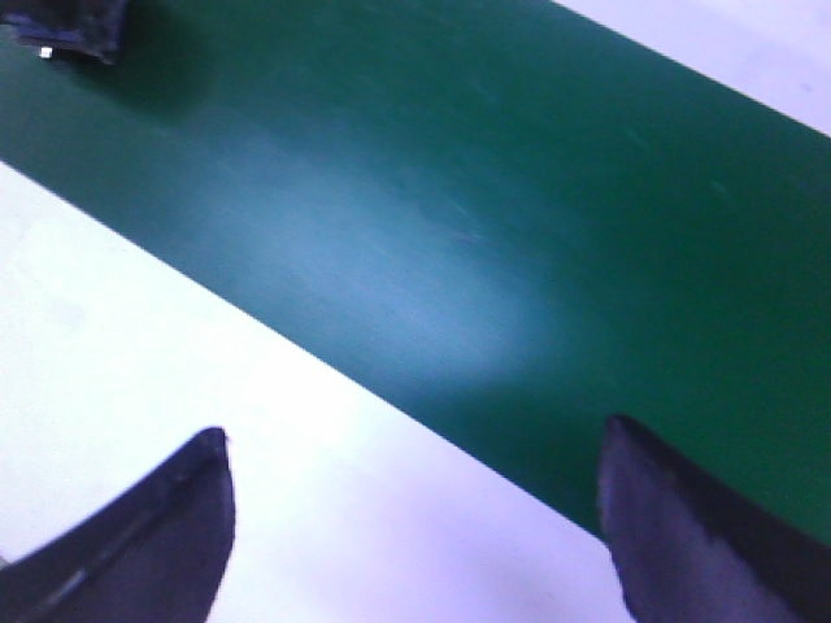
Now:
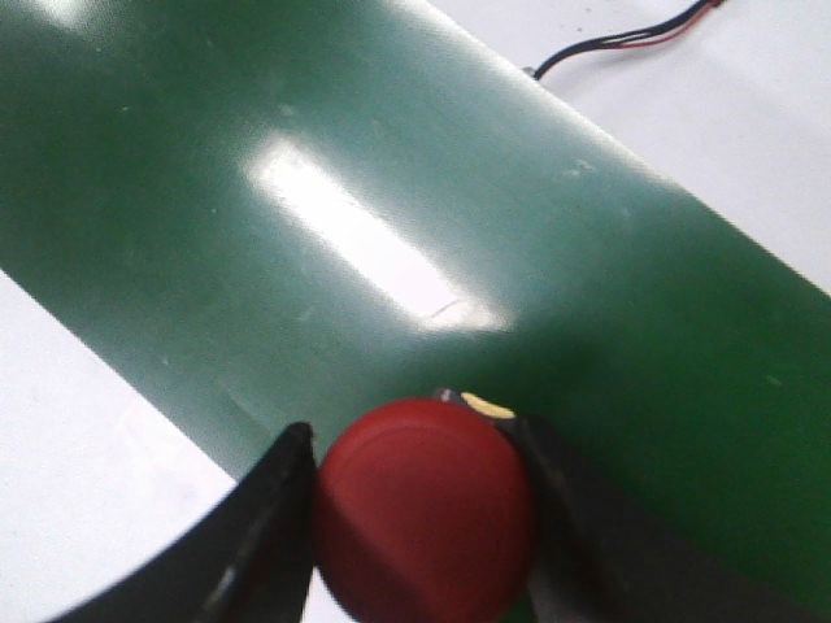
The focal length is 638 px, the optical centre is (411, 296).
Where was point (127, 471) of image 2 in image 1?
[30, 303]
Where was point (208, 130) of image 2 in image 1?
out of view
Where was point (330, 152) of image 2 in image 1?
out of view
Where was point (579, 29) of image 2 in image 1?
out of view
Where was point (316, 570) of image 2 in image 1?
on the gripper
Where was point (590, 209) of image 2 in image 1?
out of view
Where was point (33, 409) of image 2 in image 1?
out of view
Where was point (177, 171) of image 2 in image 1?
out of view
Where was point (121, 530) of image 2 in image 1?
[29, 353]
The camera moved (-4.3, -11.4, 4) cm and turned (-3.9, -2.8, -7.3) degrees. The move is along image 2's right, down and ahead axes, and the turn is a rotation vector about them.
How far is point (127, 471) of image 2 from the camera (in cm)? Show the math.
Match in image 1: (30, 303)
Lens distortion: small
Without the rotation = (30, 303) rotated by (3.9, 2.8, 7.3) degrees = (74, 215)
Parallax in y = 215 - 471 = -256 px
Pixels from centre = 215 - 296 = -81 px
Depth = (focal length · move down - pixels from centre · move ahead) / parallax = (638 · (-11.4) - (-81) · 4) / (-256) = (-7273.2 - (-324)) / (-256) = -6949.2 / (-256) = 27.1 cm
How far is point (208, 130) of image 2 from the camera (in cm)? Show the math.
Match in image 1: out of view, so can't triangulate
Depth by eye ≈ 20.7 cm
